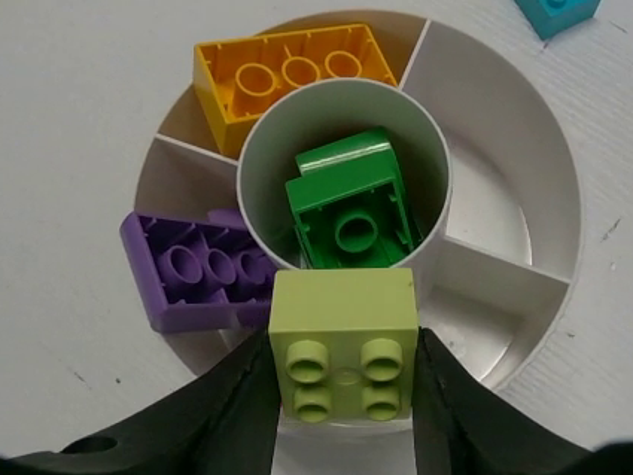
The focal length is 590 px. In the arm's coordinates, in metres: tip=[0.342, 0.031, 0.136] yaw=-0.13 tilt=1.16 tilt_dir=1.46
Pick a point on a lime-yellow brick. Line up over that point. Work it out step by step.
Lime-yellow brick: pixel (343, 343)
Where the gripper would land: (348, 341)
Error right in the picture ≈ 0.000 m
Error up in the picture ≈ -0.003 m
Picture right, in the arm's axes = (cos(yaw), sin(yaw)) = (cos(-0.13), sin(-0.13)) = (0.992, -0.130)
Picture up, in the arm's axes = (-sin(yaw), cos(yaw)) = (0.130, 0.992)
Move = error right · picture right + error up · picture up = 0.000 · (0.992, -0.130) + (-0.003) · (0.130, 0.992) = (0.000, -0.003) m
New position = tip + move = (0.342, 0.031) + (0.000, -0.003) = (0.342, 0.028) m
Length of the move = √(0.000² + (-0.003)²) = 0.003 m
Lined up to begin with (within 0.02 m)? 0.003 < 0.02, so yes
